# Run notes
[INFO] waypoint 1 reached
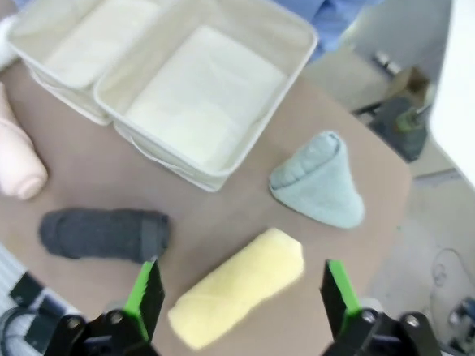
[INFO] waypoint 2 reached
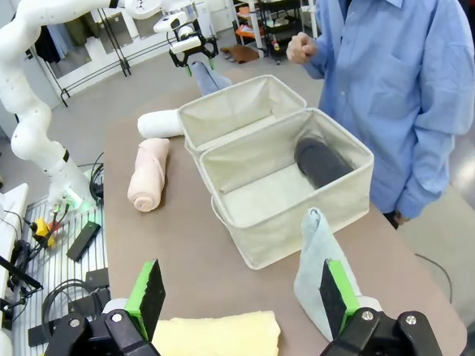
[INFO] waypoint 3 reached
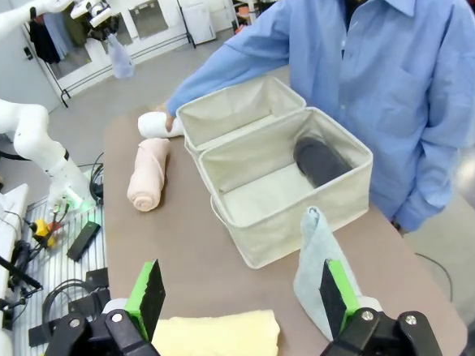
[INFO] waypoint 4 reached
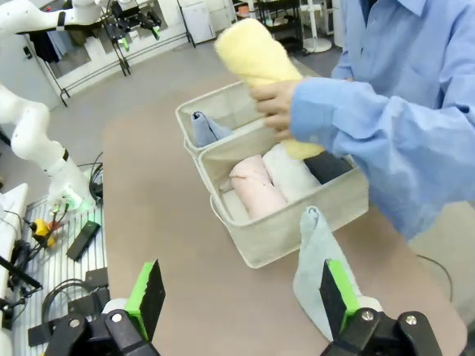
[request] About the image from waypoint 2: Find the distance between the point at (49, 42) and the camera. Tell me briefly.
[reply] Depth: 3156 millimetres.
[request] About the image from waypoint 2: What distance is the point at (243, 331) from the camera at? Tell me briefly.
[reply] Maybe 400 millimetres.
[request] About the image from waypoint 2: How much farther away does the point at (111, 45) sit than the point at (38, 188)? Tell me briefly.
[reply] Approximately 1223 millimetres.
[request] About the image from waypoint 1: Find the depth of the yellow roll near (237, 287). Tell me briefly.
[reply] About 408 millimetres.
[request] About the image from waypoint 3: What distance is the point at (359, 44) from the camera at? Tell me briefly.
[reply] 483 millimetres.
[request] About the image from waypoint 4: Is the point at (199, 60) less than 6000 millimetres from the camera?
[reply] Yes
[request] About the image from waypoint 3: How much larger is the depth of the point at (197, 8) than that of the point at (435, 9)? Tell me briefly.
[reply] 3217 millimetres farther.
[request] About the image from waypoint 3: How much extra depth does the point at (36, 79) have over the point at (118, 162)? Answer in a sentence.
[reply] I'd say 2583 millimetres.
